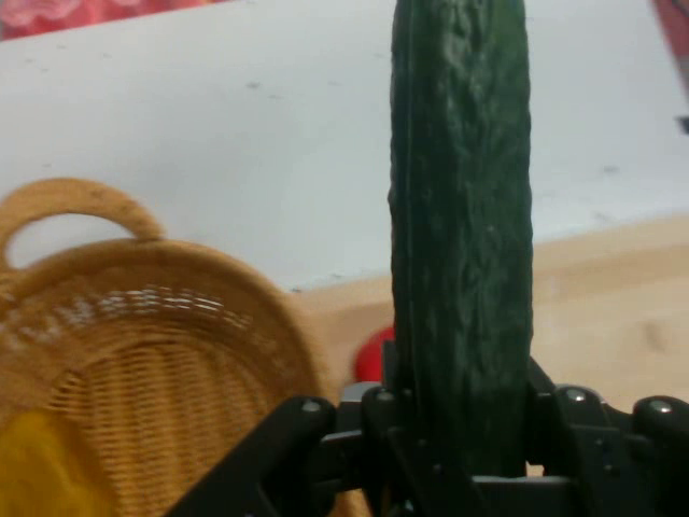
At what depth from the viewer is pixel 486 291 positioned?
0.14m

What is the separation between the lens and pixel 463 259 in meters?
0.13

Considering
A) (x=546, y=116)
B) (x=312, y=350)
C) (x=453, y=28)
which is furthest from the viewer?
(x=546, y=116)

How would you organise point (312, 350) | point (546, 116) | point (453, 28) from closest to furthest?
point (453, 28) → point (312, 350) → point (546, 116)

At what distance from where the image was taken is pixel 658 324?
1.387 feet

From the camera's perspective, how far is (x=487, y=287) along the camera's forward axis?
13.5 cm

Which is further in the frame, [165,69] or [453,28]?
[165,69]

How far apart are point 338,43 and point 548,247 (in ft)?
0.83

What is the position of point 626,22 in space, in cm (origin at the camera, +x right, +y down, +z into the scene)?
(23.3, -19.6, 54.7)

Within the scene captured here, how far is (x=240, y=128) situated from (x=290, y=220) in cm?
9.3

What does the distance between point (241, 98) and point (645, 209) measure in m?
0.33

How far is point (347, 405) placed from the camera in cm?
14.5

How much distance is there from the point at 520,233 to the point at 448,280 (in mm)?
18

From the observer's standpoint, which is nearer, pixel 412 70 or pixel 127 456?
pixel 412 70

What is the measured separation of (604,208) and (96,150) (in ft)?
1.30

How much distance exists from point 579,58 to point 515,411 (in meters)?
0.47

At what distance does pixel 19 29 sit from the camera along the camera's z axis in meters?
0.56

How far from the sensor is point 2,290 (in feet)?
1.31

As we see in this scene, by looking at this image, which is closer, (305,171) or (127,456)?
(127,456)

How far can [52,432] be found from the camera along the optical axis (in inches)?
15.45

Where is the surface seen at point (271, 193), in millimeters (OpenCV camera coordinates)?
(-59, -52, 519)

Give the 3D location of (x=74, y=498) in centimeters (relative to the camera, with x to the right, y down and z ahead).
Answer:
(-15.3, 13.7, 37.3)

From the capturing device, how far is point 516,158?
0.14 meters
